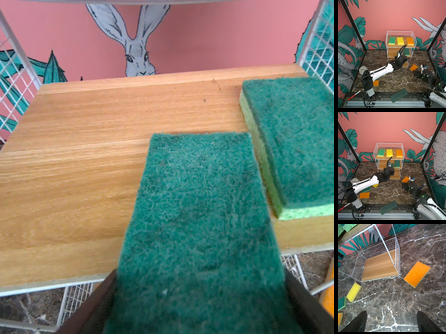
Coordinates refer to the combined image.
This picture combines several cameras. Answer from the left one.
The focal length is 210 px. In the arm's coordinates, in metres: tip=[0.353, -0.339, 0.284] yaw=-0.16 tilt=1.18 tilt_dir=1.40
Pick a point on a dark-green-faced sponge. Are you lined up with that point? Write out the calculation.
Dark-green-faced sponge: at (320, 145)
Spot straight below the gripper: (195, 280)
Error right in the picture ≈ 0.082 m
Error up in the picture ≈ 0.072 m
Picture right, in the arm's axes = (cos(yaw), sin(yaw)) = (cos(-0.16), sin(-0.16)) = (0.987, -0.159)
Picture up, in the arm's axes = (-sin(yaw), cos(yaw)) = (0.159, 0.987)
Move = error right × picture right + error up × picture up = 0.082 × (0.987, -0.159) + 0.072 × (0.159, 0.987) = (0.092, 0.058) m
Target = tip + move = (0.353, -0.339) + (0.092, 0.058) = (0.445, -0.281) m
Length of the move = √(0.092² + 0.058²) = 0.109 m
Lined up (within 0.02 m)? 0.109 ≥ 0.02, so no
